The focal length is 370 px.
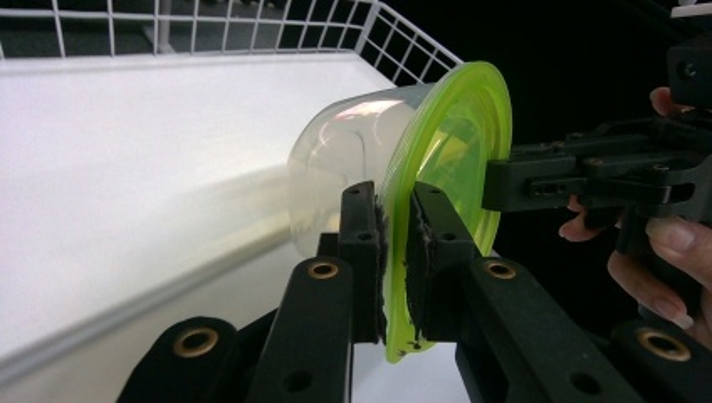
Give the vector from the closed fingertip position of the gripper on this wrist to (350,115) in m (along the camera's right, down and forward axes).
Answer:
(-0.012, -0.045, 0.045)

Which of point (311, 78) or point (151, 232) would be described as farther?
point (311, 78)

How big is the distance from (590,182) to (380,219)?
118 mm

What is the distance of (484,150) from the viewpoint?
17.1 centimetres

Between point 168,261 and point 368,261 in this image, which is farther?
point 168,261

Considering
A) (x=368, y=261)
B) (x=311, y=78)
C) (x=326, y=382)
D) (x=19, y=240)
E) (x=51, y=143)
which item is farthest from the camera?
(x=311, y=78)

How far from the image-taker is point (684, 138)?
16.7 centimetres

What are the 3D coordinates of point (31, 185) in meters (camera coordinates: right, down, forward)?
(-0.130, -0.007, 0.145)

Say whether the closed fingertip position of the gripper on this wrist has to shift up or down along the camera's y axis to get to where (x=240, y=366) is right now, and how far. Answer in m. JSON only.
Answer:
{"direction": "down", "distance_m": 0.019}

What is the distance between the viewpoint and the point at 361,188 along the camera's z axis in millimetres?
114

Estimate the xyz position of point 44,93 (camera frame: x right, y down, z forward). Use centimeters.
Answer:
(-15.6, -5.4, 18.1)

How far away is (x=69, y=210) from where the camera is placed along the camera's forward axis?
14.4cm

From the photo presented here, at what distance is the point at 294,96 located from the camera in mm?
270

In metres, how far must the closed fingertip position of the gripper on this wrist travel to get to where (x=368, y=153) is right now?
0.04

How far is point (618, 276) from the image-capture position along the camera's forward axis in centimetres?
20.7

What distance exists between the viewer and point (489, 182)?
0.566 feet

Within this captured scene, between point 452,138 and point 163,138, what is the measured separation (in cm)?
14.7

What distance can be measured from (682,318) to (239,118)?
0.27m

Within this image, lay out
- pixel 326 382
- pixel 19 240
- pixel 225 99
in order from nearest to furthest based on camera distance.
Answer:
pixel 326 382 → pixel 19 240 → pixel 225 99

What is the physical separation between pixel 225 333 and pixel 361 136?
107mm

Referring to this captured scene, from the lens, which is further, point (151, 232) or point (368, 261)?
point (151, 232)

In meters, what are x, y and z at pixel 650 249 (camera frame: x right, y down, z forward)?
(0.147, 0.024, 0.180)

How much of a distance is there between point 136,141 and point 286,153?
0.257 feet

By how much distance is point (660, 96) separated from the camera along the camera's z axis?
0.20 metres

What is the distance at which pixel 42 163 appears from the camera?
0.504ft

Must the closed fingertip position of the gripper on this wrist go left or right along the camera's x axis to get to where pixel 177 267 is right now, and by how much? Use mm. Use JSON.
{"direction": "left", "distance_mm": 82}

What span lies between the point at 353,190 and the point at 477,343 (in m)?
0.06
